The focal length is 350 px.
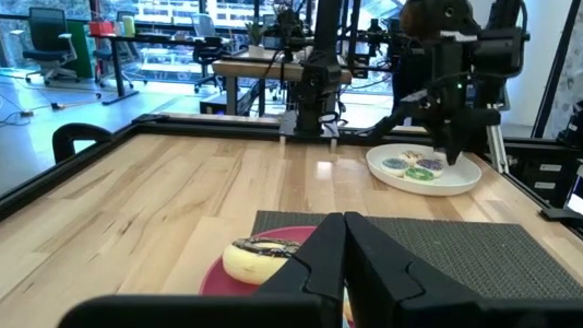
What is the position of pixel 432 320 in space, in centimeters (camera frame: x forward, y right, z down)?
(4.5, 1.8, 2.0)

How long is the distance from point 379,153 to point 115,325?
64.7 centimetres

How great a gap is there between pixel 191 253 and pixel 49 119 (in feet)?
13.625

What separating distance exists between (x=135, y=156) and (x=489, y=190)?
61.2cm

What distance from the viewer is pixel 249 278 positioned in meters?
0.291

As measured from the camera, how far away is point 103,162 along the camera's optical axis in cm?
61.5

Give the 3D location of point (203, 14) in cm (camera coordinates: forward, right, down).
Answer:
(355.7, -86.0, -146.9)

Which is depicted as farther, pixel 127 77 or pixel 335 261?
pixel 127 77

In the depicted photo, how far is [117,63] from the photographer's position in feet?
13.040

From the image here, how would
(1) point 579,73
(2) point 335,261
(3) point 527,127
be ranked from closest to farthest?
(2) point 335,261 < (1) point 579,73 < (3) point 527,127

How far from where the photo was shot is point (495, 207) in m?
0.511

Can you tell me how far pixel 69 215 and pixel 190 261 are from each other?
0.188 meters

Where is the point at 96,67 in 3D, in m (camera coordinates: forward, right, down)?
(4.293, -2.281, -1.133)

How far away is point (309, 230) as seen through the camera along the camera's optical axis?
393mm

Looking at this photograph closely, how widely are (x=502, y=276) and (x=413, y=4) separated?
439 mm

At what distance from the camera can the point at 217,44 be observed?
361.6 centimetres

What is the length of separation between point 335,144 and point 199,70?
11.877ft

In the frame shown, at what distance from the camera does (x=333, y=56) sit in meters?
0.701

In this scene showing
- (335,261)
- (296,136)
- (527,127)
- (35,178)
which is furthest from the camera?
(527,127)

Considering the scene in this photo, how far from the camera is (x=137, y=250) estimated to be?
1.280ft

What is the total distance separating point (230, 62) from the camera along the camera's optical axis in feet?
6.286

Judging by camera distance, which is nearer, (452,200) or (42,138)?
(452,200)

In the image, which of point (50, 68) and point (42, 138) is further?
point (50, 68)
